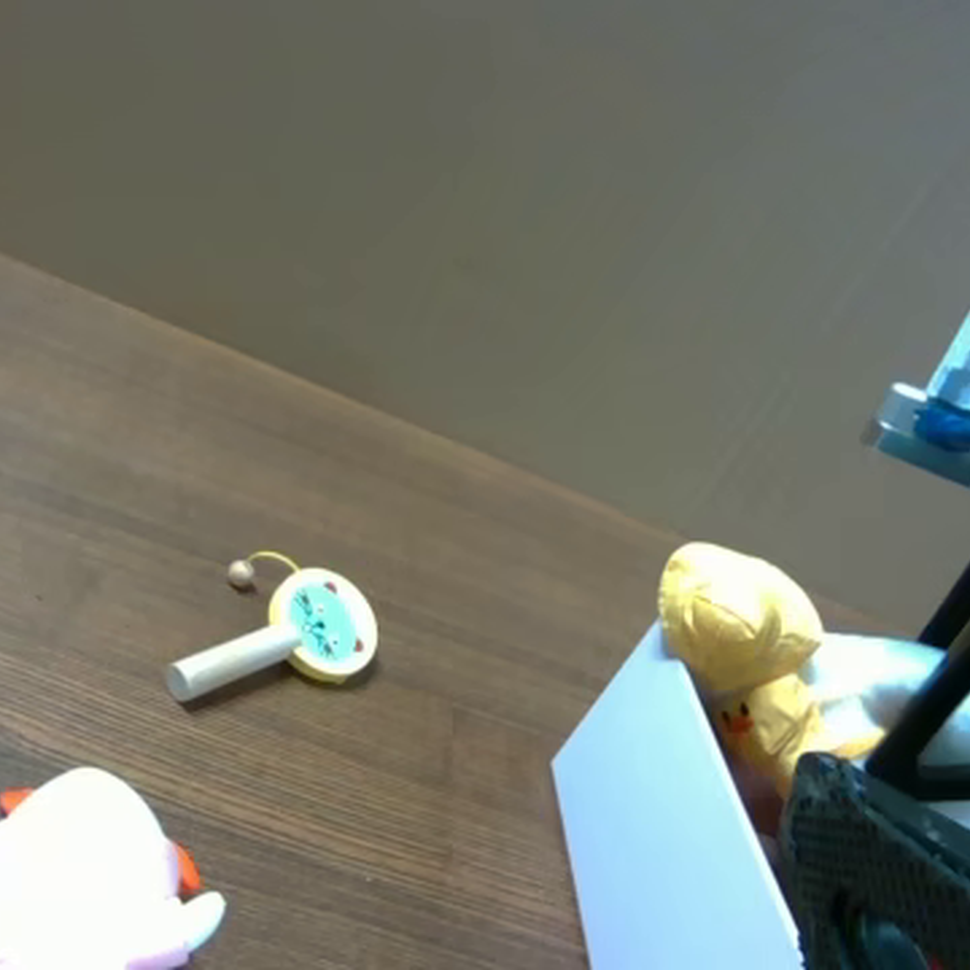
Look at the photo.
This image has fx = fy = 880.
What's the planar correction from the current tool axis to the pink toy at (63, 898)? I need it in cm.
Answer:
7.2 centimeters to the left, 10.7 centimeters down.
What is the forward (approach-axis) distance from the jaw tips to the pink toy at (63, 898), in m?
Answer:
About 0.072 meters.
